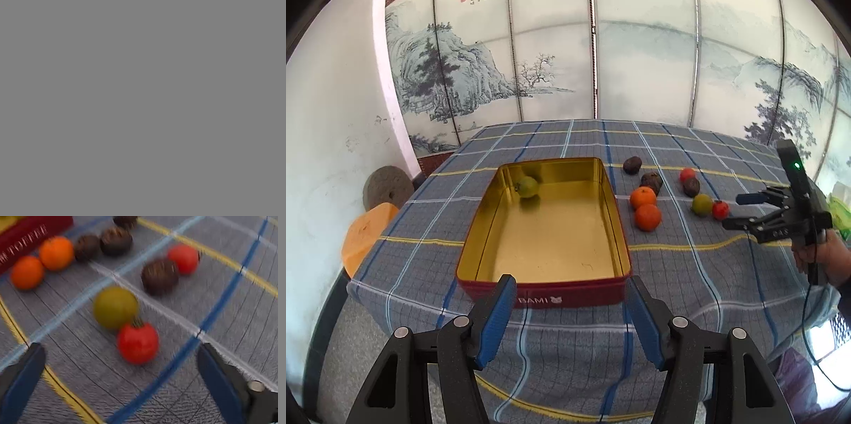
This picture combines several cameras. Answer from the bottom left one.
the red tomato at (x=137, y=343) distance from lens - 129 millimeters
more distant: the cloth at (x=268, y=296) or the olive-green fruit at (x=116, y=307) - The cloth
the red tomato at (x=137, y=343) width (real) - 30 millimeters
